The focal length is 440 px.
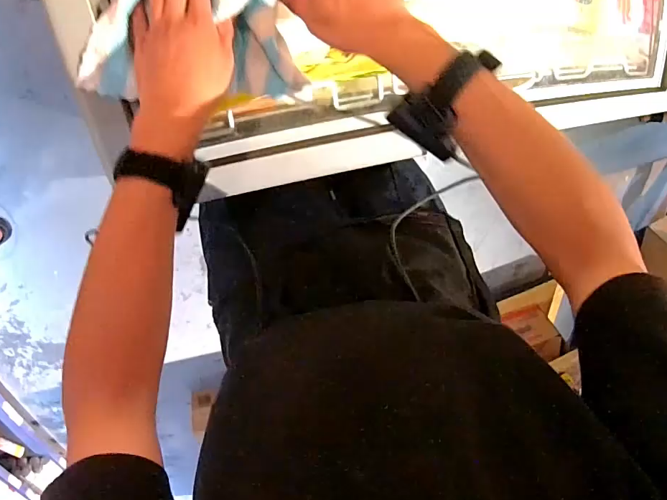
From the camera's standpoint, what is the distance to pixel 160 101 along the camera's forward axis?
0.31 metres

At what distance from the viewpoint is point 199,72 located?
323 millimetres

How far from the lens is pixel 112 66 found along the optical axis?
1.150ft

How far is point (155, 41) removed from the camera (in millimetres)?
327

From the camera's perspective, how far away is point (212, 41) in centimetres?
33.2

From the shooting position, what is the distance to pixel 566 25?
2.062ft

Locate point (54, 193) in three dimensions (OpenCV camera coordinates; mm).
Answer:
(-916, -181, 1245)

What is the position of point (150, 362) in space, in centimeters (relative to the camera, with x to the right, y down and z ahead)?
(-12.2, 8.0, 27.8)

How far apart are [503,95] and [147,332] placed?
0.30 meters

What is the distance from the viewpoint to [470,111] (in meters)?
0.30

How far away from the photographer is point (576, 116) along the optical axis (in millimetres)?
766

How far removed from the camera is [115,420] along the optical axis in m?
0.25

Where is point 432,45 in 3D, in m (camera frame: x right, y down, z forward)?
(0.082, -0.155, 0.312)
